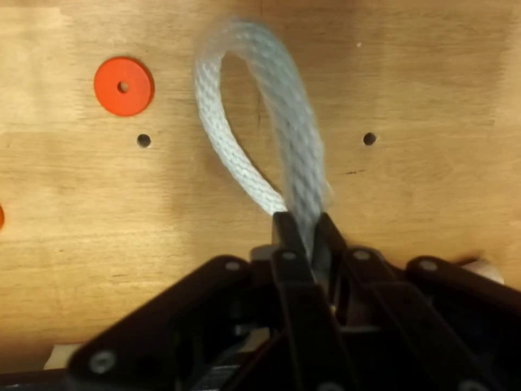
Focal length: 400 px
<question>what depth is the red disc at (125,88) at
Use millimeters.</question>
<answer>Roughly 261 millimeters from the viewpoint.</answer>
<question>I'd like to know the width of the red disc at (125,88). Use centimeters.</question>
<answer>That'd be about 3.8 centimeters.</answer>
